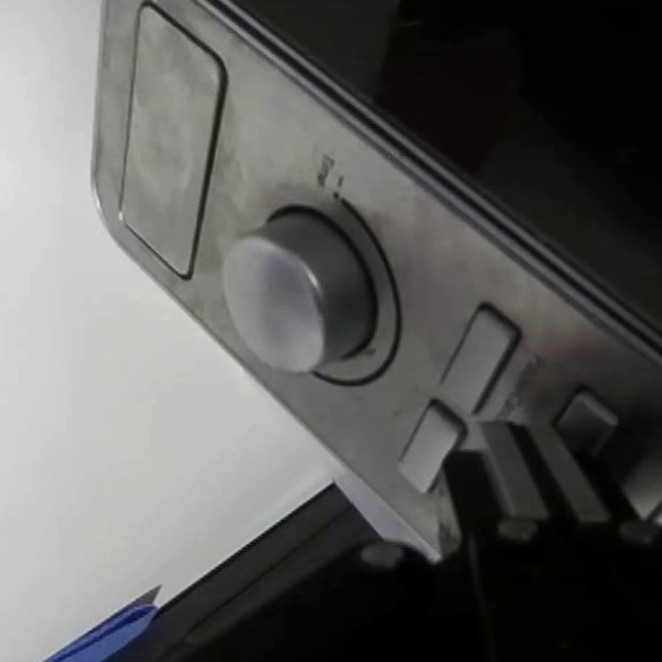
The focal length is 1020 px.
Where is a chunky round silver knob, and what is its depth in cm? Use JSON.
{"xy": [295, 289], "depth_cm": 19.7}
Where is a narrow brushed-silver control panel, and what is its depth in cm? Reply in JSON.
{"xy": [437, 262], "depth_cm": 18.1}
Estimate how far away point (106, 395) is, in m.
0.369
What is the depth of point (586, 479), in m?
0.149
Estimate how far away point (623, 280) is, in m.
0.155
